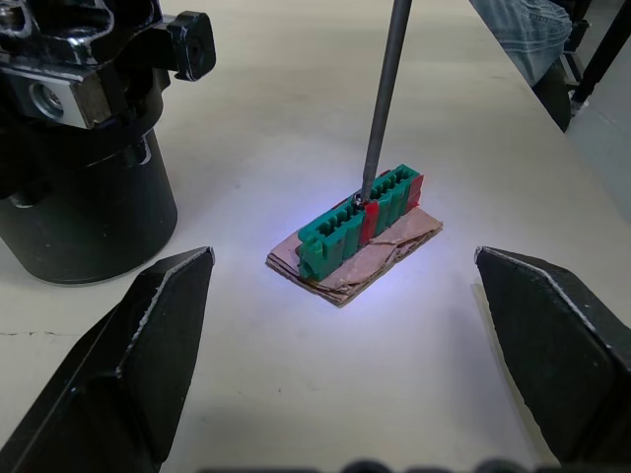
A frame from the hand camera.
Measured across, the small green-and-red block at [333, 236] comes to 0.6 in.
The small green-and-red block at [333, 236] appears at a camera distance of 4.1 in.
